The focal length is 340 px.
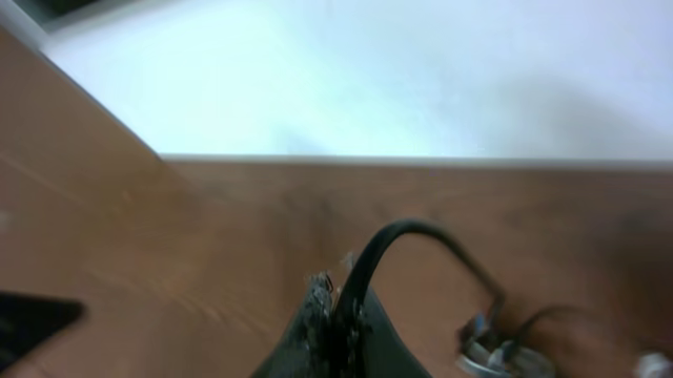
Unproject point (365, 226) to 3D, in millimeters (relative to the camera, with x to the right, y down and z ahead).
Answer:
(53, 64, 561)

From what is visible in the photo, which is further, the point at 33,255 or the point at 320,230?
the point at 33,255

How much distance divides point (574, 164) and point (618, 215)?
9.3cm

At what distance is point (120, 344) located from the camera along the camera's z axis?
2.004 ft

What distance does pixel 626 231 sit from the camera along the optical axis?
410mm

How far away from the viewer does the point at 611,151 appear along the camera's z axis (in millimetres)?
460

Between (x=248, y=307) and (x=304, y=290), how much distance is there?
0.331 feet

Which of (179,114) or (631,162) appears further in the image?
(179,114)

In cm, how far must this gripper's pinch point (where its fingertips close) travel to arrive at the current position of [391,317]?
39.6

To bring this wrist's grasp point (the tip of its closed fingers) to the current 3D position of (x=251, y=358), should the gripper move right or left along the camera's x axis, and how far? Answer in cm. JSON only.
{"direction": "left", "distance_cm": 11.9}

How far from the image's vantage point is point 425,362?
0.410 m

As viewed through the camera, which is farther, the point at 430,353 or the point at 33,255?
the point at 33,255

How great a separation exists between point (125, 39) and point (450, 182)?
62.4cm

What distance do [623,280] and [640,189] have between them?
132mm

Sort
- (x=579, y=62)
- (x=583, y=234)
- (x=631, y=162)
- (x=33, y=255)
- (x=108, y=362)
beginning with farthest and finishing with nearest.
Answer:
(x=33, y=255) > (x=108, y=362) > (x=631, y=162) > (x=583, y=234) > (x=579, y=62)

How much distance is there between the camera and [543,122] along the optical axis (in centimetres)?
45.8

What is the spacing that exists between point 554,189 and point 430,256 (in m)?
0.197

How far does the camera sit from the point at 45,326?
267 mm

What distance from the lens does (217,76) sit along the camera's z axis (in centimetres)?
60.8

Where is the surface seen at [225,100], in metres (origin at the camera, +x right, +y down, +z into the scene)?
(-0.208, -0.168, 0.658)

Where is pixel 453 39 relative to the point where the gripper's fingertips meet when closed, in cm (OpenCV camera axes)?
(14.4, -21.2, 31.1)

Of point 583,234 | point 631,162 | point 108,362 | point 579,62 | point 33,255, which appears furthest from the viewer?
point 33,255

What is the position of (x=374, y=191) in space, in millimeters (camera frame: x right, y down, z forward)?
(72, 8, 596)

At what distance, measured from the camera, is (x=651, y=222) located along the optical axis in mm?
406

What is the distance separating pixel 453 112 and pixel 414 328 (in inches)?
11.97

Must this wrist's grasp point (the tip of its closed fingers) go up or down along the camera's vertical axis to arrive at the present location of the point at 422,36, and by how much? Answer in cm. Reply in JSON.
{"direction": "up", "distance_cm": 22.0}

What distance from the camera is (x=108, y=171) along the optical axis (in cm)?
87.9
